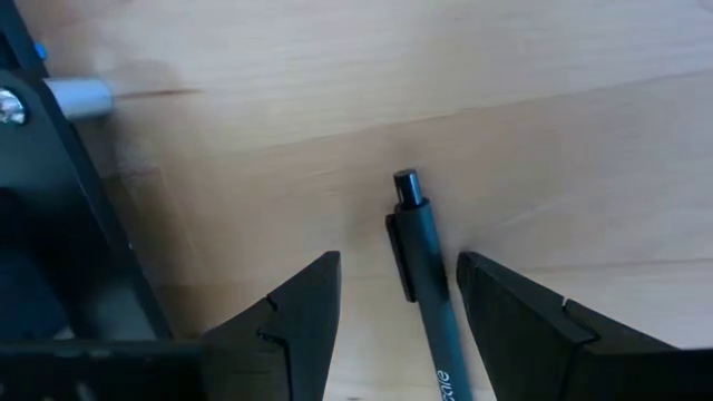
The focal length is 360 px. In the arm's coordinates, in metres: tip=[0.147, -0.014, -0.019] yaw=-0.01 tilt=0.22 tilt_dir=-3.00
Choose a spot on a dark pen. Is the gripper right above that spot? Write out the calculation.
Dark pen: at (425, 277)
Where the gripper would land: (392, 266)
Offset right in the picture ≈ 0.010 m
Offset up in the picture ≈ 0.002 m
Picture right, in the arm's axes = (cos(yaw), sin(yaw)) = (cos(-0.01), sin(-0.01)) = (1.000, -0.010)
Picture up, in the arm's axes = (-sin(yaw), cos(yaw)) = (0.010, 1.000)
Move = offset right × picture right + offset up × picture up = 0.010 × (1.000, -0.010) + 0.002 × (0.010, 1.000) = (0.010, 0.002) m
Goal = tip + move = (0.147, -0.014) + (0.010, 0.002) = (0.157, -0.012) m
Distance to move = √(0.010² + 0.002²) = 0.010 m
Lined up (within 0.02 m)? 0.010 < 0.02, so yes
